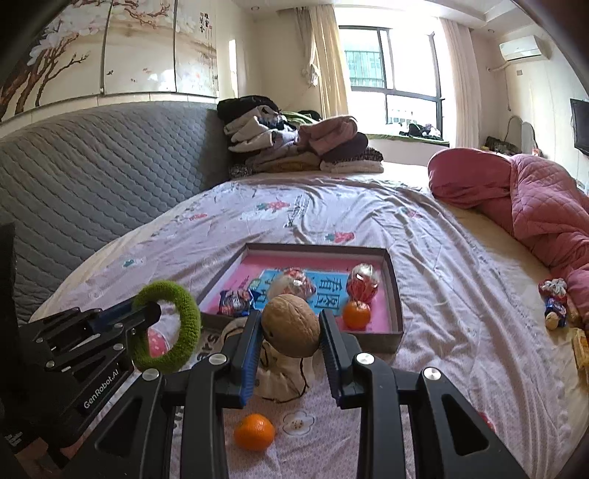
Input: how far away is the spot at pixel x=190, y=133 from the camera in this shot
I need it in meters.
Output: Somewhere near 1.059 m.
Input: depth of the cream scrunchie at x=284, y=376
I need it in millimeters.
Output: I'd say 215 mm.
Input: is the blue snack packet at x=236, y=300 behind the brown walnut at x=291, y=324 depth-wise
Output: yes
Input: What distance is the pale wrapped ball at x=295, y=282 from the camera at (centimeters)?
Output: Somewhere near 32.0 cm.
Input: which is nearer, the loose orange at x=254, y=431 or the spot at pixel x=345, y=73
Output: It looks like the loose orange at x=254, y=431 is nearer.
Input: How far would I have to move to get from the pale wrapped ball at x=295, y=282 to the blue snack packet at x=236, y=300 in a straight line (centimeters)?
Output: Roughly 9.3 cm.
